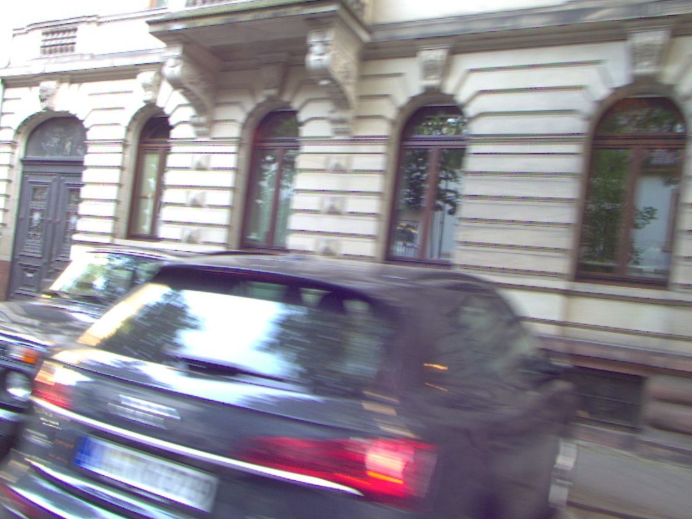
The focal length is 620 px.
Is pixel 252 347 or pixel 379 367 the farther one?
pixel 252 347

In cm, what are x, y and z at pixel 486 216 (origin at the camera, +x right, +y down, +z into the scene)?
(177, -52, 798)

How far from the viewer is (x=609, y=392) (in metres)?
7.37

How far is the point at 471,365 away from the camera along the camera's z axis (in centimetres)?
256

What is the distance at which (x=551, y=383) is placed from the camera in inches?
155

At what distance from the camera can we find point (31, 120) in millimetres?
12393

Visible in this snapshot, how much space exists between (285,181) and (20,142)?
618 cm

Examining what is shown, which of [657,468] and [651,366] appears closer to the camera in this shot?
[657,468]

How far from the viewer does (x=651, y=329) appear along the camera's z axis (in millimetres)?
7090

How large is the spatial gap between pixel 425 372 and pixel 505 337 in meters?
1.25

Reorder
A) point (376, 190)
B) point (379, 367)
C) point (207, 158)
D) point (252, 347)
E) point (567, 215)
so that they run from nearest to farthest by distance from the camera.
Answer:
1. point (379, 367)
2. point (252, 347)
3. point (567, 215)
4. point (376, 190)
5. point (207, 158)

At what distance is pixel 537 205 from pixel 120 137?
7.31 metres

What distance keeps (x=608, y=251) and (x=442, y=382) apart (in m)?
11.8

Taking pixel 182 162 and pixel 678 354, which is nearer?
pixel 678 354

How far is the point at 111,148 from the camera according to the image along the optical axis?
11.1 meters

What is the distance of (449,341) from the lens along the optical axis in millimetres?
2460

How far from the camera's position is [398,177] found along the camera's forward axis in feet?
29.5

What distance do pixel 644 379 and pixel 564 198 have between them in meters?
2.23

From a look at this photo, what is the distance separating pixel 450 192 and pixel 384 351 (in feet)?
37.4

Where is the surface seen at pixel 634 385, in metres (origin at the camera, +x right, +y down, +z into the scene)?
(3.37, 1.42, 7.27)

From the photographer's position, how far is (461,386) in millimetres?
2444

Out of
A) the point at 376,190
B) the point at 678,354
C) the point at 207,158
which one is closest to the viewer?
the point at 678,354

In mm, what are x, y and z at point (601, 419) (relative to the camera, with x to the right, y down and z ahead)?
(3026, 1839, 7339)
